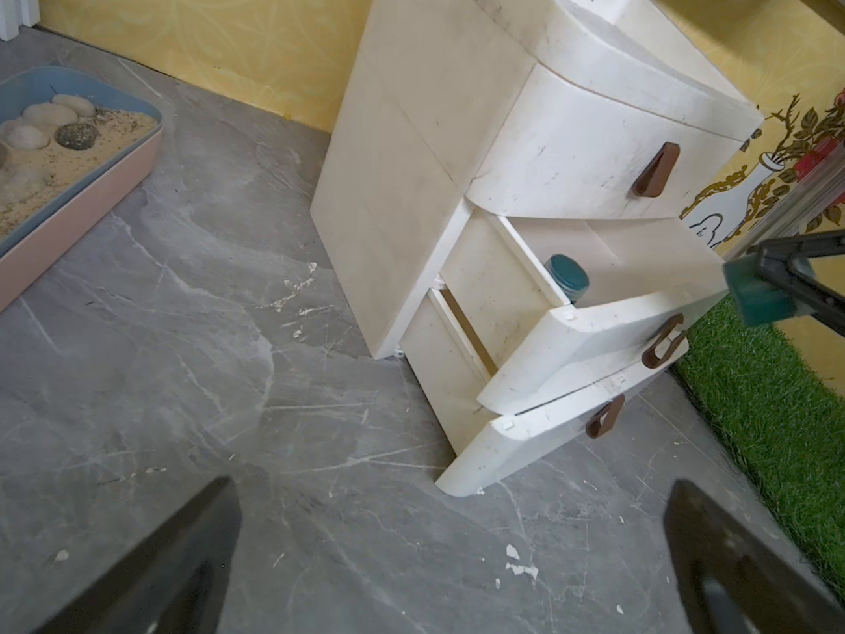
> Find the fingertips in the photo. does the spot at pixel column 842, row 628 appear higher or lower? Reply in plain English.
The spot at pixel column 842, row 628 is lower in the photo.
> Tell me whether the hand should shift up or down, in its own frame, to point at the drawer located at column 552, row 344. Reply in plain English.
Move the gripper down.
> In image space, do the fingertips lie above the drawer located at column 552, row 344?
No.
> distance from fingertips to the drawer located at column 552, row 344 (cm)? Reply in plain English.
That's about 13.2 centimetres.
